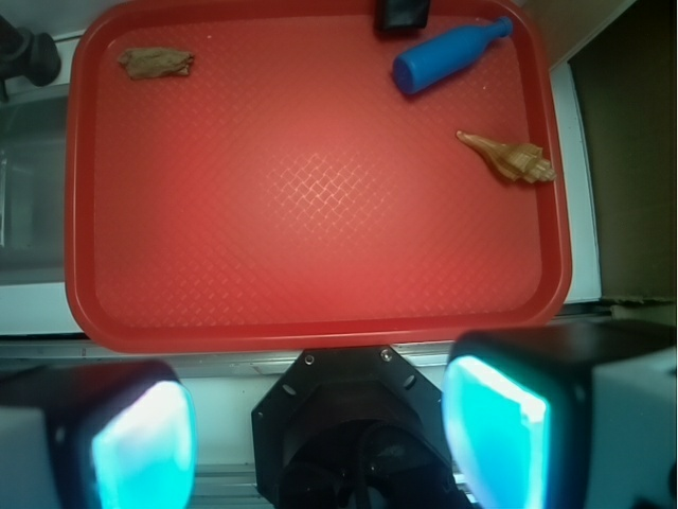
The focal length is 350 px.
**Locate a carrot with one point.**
I don't see a carrot.

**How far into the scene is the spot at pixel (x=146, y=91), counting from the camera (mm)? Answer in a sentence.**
The depth is 306 millimetres.

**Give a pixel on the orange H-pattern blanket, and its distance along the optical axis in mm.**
I can't find the orange H-pattern blanket in this picture.

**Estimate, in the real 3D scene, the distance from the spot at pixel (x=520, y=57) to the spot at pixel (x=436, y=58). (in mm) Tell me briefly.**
Just about 99 millimetres.

